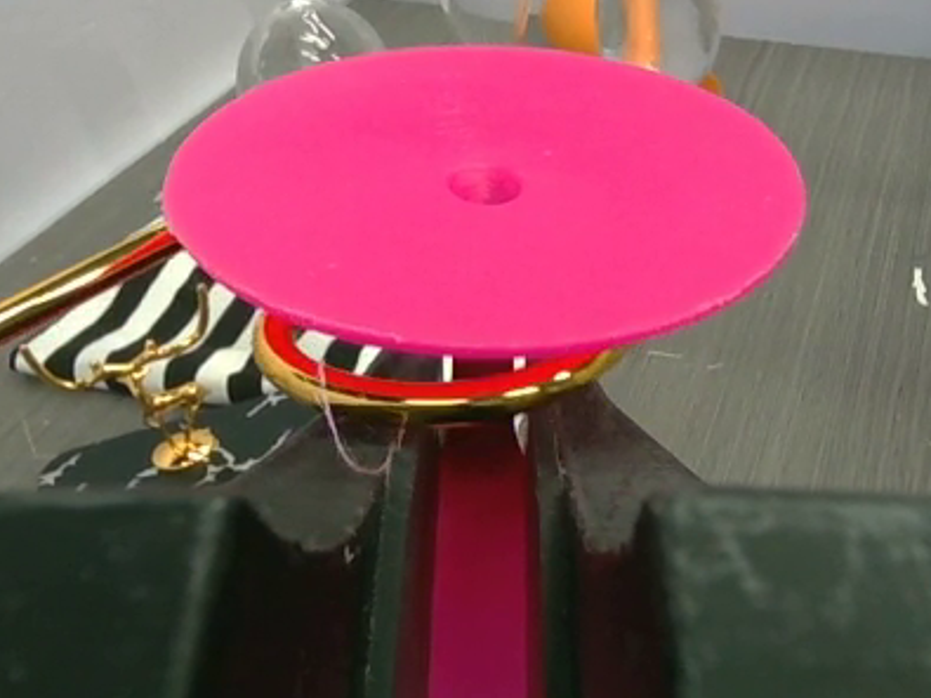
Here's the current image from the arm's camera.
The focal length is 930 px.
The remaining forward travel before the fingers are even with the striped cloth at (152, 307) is 9.0 in.
